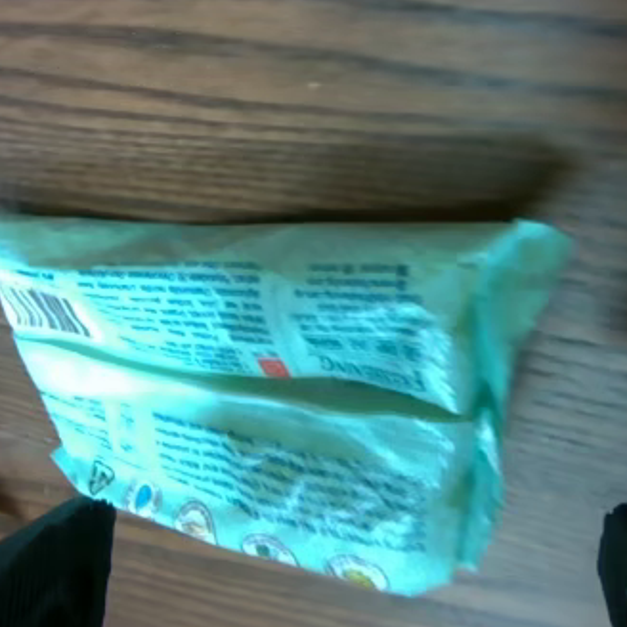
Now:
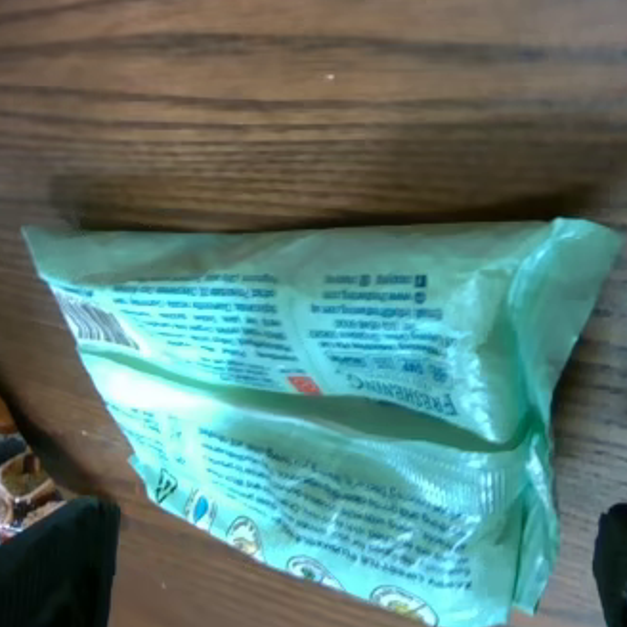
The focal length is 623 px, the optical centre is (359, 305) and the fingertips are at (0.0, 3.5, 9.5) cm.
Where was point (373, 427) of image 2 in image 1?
[342, 404]
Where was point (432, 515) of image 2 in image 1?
[394, 483]
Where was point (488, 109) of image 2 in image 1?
[458, 127]
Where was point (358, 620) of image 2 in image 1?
[280, 609]
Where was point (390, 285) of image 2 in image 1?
[374, 273]
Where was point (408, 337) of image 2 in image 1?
[387, 320]
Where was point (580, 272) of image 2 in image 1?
[537, 266]
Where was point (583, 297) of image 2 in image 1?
[539, 287]
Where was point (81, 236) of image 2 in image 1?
[29, 220]
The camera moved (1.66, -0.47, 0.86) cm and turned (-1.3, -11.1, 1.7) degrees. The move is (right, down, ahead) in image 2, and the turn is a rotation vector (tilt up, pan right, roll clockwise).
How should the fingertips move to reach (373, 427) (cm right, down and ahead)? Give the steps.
In image 1: (342, 404)
Lens distortion: small
Corrected for the turn = (342, 404) rotated by (1.3, 11.1, -1.7) degrees = (466, 389)
Parallax in x = 466 - 373 = 93 px
Pixels from centre = 466 - 359 = 107 px
Depth = (focal length * move right - pixels from centre * move ahead) / parallax = (623 * 1.66 - 107 * 0.86) / 93 = (1034.18 - 92.02) / 93 = 942.16 / 93 = 10.1 cm
Right of the camera = (x - centre x) * depth / focal length = (373 - 359) * 10.1 / 623 = 0.2 cm
Down from the camera = (y - centre y) * depth / focal length = (427 - 305) * 10.1 / 623 = 2.0 cm
From the fingertips = (right, down, depth) - fingertips = (0.2, 2.0, 10.1) - (0.0, 3.5, 9.5) = (0.2, -1.5, 0.6) cm
Between the fingers? maybe
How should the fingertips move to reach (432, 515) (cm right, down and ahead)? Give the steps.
In image 1: (394, 483)
Lens distortion: small
Corrected for the turn = (394, 483) rotated by (1.3, 11.1, -1.7) degrees = (523, 470)
Parallax in x = 523 - 432 = 91 px
Pixels from centre = 523 - 359 = 164 px
Depth = (focal length * move right - pixels from centre * move ahead) / parallax = (623 * 1.66 - 164 * 0.86) / 91 = (1034.18 - 141.04) / 91 = 893.14 / 91 = 9.8 cm
Right of the camera = (x - centre x) * depth / focal length = (432 - 359) * 9.8 / 623 = 1.1 cm
Down from the camera = (y - centre y) * depth / focal length = (515 - 305) * 9.8 / 623 = 3.3 cm
From the fingertips = (right, down, depth) - fingertips = (1.1, 3.3, 9.8) - (0.0, 3.5, 9.5) = (1.1, -0.2, 0.3) cm
Between the fingers? yes
